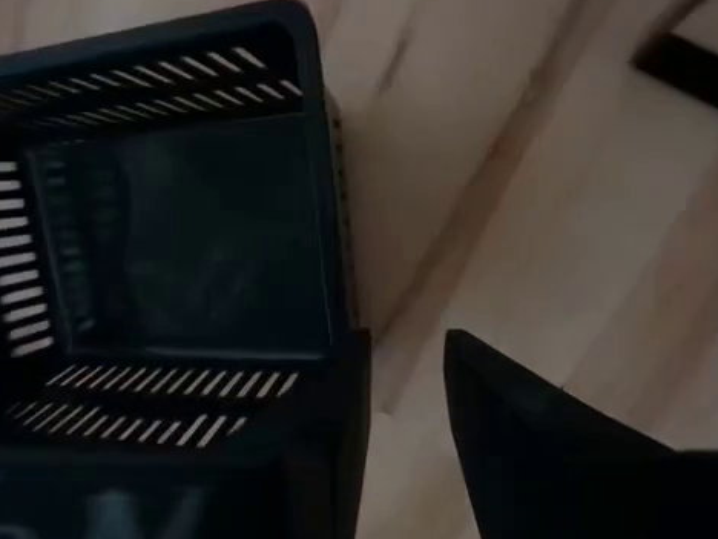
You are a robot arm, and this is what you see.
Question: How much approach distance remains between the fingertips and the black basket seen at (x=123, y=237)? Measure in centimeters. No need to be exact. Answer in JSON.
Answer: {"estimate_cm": 8}

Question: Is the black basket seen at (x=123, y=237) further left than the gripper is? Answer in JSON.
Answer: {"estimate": true}

